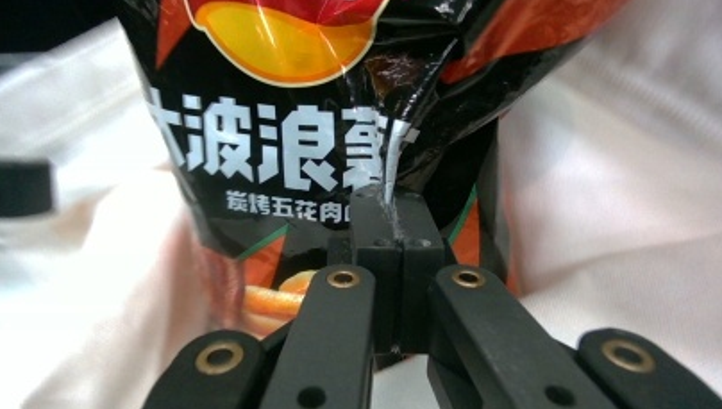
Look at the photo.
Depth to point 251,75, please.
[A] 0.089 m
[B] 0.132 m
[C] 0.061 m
A
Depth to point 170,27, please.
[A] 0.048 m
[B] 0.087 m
B
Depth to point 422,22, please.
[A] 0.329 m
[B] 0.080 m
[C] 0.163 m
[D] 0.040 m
B
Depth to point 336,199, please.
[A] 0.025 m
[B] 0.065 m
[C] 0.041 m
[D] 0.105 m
D
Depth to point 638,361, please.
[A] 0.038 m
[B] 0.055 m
B
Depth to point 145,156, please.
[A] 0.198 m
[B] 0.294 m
A
